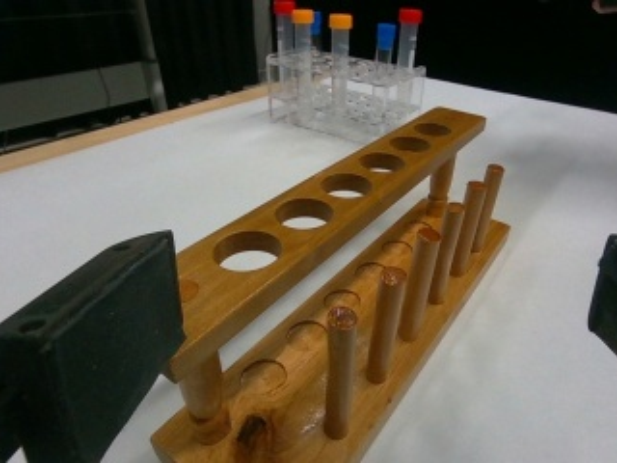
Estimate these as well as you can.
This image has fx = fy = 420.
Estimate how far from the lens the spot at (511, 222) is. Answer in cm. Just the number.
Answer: 31.2
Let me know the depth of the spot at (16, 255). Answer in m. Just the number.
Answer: 0.287
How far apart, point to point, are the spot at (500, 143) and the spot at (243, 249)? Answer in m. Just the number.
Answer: 0.388
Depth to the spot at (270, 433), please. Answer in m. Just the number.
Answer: 0.160
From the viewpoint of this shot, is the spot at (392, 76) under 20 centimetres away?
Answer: no
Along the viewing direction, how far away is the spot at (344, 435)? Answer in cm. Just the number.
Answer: 15.6
